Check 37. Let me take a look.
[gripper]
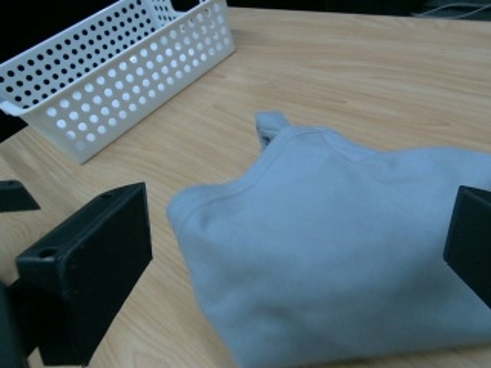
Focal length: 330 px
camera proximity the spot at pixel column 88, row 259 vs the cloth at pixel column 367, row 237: spot at pixel column 88, row 259
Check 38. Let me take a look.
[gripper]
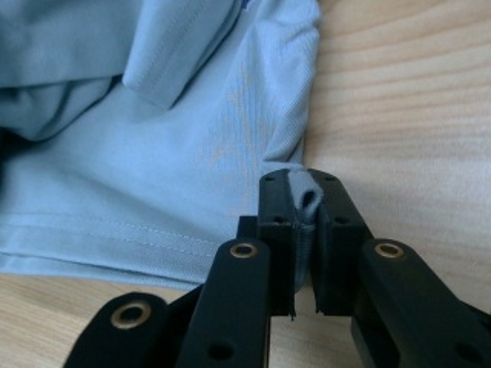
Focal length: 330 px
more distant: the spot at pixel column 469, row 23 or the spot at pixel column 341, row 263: spot at pixel column 469, row 23
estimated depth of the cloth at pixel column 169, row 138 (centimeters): 14.8
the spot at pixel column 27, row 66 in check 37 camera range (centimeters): 48.0
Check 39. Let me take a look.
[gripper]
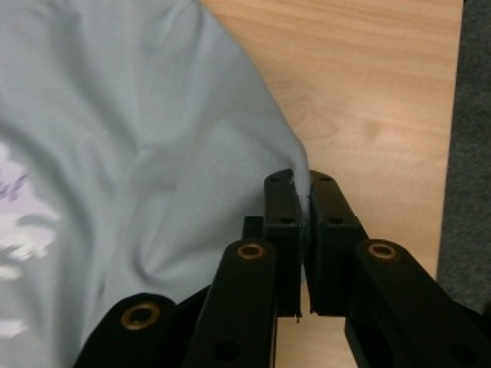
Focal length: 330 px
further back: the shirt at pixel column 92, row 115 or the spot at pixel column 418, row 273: shirt at pixel column 92, row 115
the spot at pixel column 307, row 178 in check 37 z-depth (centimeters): 20.6
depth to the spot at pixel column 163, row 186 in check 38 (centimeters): 13.8
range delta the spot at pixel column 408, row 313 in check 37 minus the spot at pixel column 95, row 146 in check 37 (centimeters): -23.5
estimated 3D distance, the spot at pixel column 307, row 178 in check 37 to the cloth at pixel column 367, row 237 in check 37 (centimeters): 6.0
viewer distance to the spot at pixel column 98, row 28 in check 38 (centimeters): 15.1
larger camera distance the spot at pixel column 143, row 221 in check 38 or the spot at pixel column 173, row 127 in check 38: spot at pixel column 173, row 127 in check 38
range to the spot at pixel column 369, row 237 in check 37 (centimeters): 15.8
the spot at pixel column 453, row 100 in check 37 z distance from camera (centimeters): 29.0
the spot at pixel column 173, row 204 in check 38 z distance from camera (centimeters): 13.1
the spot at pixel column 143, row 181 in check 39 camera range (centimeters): 17.8
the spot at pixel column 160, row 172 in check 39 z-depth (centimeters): 17.9
